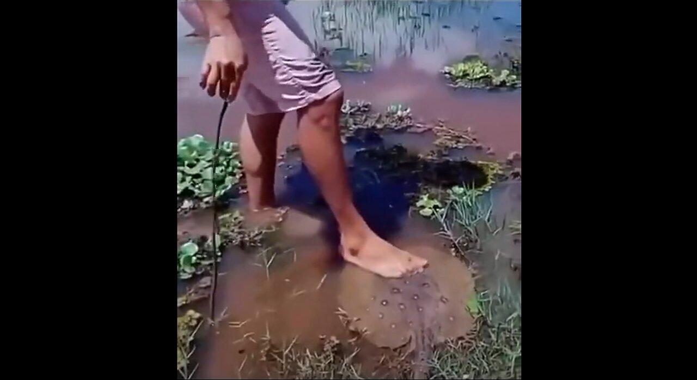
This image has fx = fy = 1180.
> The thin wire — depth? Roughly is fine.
approximately 3.4 m
